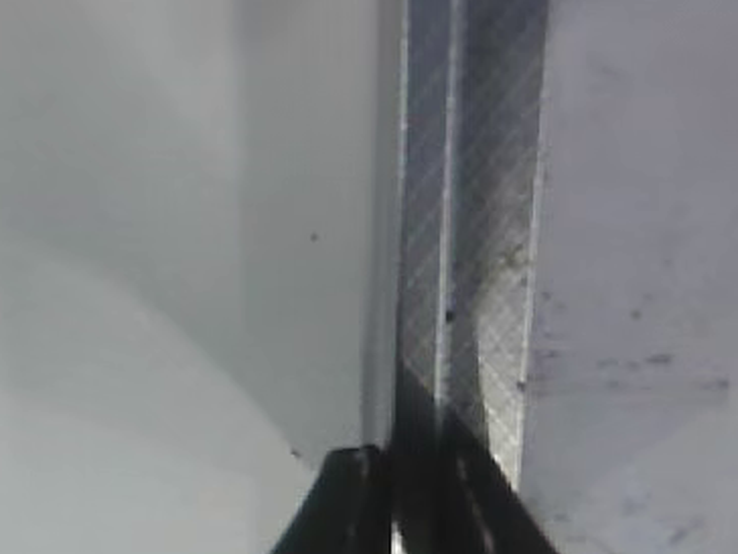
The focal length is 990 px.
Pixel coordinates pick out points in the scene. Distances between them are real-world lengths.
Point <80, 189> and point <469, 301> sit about 4.8 cm from each other.
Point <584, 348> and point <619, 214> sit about 1.8 cm from each other.
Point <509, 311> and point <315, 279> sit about 2.4 cm from each other.
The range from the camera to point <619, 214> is 11.9 cm.
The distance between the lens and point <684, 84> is 11.5 cm.
